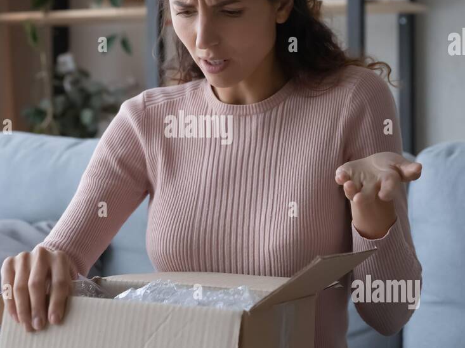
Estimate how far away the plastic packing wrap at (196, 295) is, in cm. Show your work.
Edge pixels: (125, 290), (259, 300)
Physical size: about 12.2 cm
Size in pixels = sqrt((259 - 125)^2 + (300 - 290)^2) = 134 px
Focal length: about 860 px
Distance = focal length * physical size / size in pixels = 860 * 12.2 / 134 = 78.3 cm
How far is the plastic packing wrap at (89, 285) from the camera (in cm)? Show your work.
Edge pixels: (73, 293), (109, 295)
Physical size: about 3.6 cm
Size in pixels = sqrt((109 - 73)^2 + (295 - 293)^2) = 36 px
Distance = focal length * physical size / size in pixels = 860 * 3.6 / 36 = 86.0 cm
